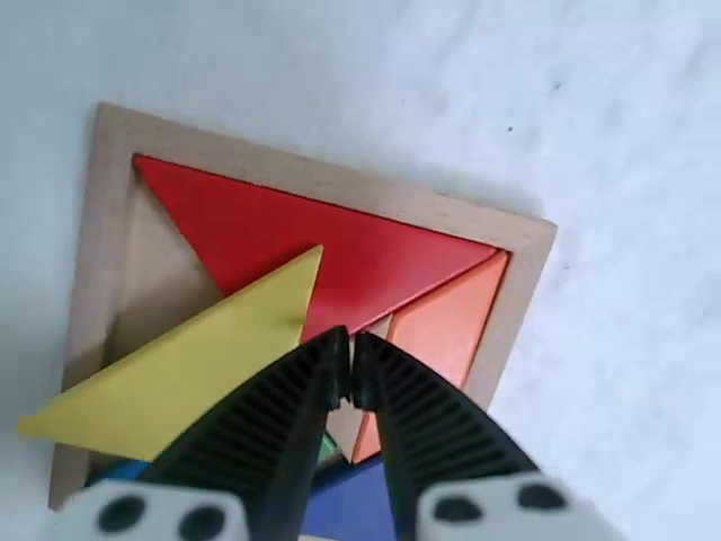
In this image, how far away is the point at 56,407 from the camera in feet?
0.45

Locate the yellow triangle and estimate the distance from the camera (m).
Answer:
(192, 360), 0.139 m

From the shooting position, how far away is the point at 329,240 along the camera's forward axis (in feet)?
0.44

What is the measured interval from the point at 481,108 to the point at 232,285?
0.08 metres

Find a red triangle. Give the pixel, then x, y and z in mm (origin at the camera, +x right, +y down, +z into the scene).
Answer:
(327, 248), at (-13, -6, 135)

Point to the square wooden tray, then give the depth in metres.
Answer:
(107, 225), 0.130 metres

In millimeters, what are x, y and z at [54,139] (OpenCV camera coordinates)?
(-79, -32, 125)

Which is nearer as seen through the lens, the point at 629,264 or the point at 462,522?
the point at 462,522

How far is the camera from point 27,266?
134 mm

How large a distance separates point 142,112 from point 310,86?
41 millimetres

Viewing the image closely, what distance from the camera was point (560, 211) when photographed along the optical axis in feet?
0.46

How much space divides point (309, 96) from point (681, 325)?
12.9cm

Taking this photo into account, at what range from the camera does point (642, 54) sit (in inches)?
5.13

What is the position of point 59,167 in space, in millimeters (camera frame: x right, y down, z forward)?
(-79, -26, 127)

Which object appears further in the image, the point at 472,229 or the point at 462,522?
the point at 472,229

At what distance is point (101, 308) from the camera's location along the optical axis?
13.6 centimetres

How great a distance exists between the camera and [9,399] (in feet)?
0.48

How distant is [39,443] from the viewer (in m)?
0.15

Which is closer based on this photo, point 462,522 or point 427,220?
point 462,522

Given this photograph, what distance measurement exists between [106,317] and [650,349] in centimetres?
15.9
